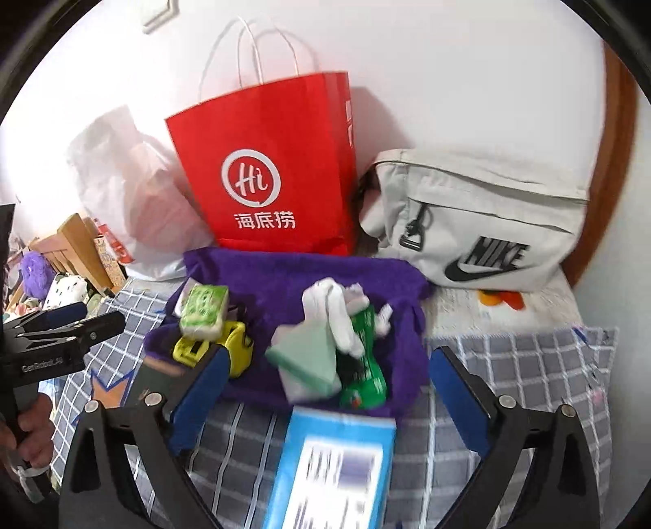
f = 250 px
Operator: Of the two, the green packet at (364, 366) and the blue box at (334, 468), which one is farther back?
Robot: The green packet
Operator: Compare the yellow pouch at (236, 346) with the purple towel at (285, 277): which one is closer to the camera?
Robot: The yellow pouch
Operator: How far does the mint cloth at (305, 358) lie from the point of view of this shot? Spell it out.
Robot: Two hundred twenty-five millimetres
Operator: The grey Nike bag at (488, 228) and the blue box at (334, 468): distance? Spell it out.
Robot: Two hundred ninety-nine millimetres
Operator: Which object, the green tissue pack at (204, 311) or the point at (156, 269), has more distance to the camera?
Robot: The point at (156, 269)
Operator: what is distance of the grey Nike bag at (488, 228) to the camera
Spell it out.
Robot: Two hundred fifty-seven millimetres
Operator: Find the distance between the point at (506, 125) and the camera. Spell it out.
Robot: Two hundred sixty-five millimetres
